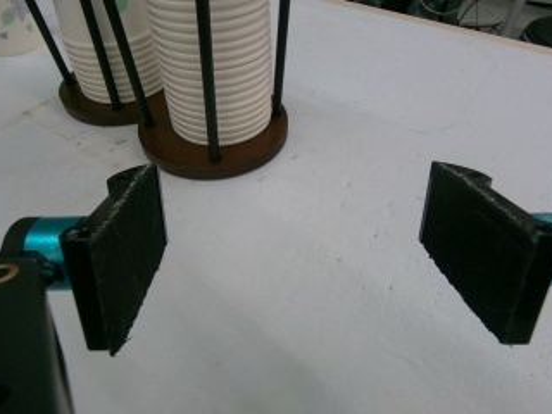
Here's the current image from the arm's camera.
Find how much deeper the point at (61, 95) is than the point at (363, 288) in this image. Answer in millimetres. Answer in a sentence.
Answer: The extra depth of the point at (61, 95) over the point at (363, 288) is 107 mm.
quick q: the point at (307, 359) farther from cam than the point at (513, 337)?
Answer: yes
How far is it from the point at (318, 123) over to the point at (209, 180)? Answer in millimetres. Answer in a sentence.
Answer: The Euclidean distance from the point at (318, 123) to the point at (209, 180) measures 99 mm.
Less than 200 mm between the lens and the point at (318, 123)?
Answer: no
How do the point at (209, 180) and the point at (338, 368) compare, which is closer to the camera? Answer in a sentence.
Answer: Comparing the point at (209, 180) and the point at (338, 368), the smaller distance from the camera belongs to the point at (338, 368).
